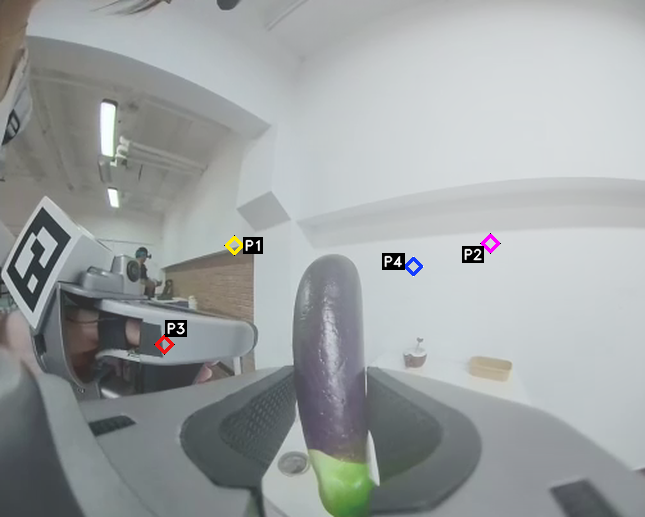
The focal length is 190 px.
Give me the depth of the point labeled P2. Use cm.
67.8
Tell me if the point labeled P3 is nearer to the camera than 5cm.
No.
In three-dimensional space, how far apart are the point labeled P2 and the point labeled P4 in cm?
37.1
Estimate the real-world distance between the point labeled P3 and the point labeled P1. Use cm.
194.2
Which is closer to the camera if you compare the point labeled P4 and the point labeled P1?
point labeled P4
